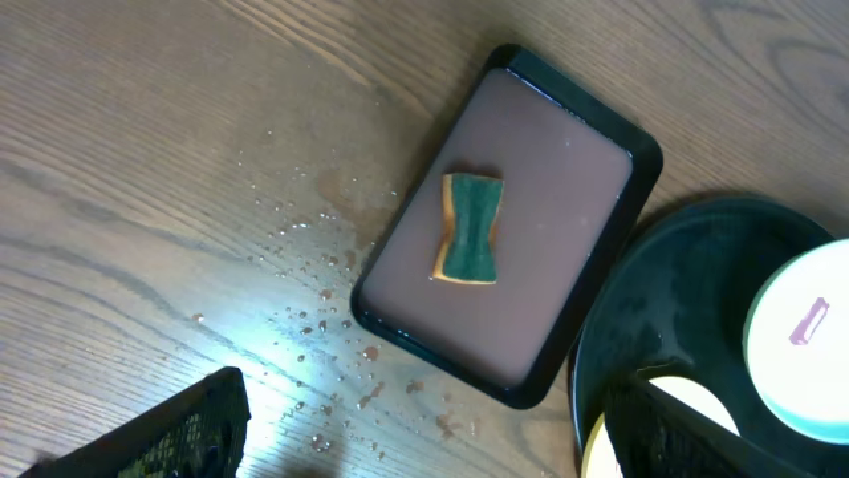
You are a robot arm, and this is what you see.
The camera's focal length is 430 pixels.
is the small rectangular brown tray at column 532, row 199 right of my fingertips? Return a boolean. -> true
the spot where the small rectangular brown tray at column 532, row 199 is: what camera-relative move (left/right, up/down, forward/back) gets the green-and-yellow sponge at column 467, row 229 there? Report lengths in millimetres. -> 64 mm to the right, 28 mm up, 35 mm forward
